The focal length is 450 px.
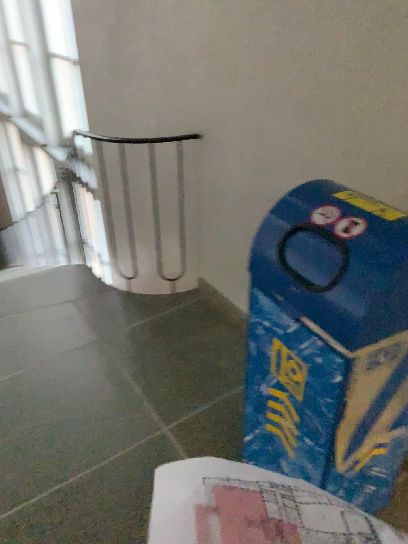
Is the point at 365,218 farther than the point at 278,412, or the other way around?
the point at 278,412

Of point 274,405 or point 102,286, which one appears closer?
point 274,405

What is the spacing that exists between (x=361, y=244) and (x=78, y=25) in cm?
288

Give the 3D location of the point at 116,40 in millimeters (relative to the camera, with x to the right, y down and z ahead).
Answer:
(-535, -1400, 2803)

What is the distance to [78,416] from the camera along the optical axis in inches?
75.0

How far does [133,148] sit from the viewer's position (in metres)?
3.05

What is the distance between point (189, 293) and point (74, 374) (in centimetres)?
83

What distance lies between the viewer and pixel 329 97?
4.95 ft

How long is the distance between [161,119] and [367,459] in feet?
6.62

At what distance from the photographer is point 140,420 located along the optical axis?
6.15 ft

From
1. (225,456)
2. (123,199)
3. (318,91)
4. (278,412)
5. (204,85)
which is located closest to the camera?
(278,412)

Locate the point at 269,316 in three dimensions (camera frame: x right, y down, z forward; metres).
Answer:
(0.17, 0.13, 1.16)

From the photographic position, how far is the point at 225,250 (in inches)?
94.3

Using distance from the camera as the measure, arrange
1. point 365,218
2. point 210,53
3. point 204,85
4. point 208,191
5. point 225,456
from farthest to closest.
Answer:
point 208,191 → point 204,85 → point 210,53 → point 225,456 → point 365,218

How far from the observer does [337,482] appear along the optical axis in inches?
48.5

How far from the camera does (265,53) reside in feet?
5.52

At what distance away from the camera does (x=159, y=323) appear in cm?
244

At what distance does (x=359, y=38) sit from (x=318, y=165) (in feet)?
1.42

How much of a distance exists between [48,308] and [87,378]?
640 mm

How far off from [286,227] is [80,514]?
3.99 ft

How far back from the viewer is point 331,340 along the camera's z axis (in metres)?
0.98

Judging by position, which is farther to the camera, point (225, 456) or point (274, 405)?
point (225, 456)

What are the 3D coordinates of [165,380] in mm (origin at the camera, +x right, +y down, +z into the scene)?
(-172, 526, 2080)
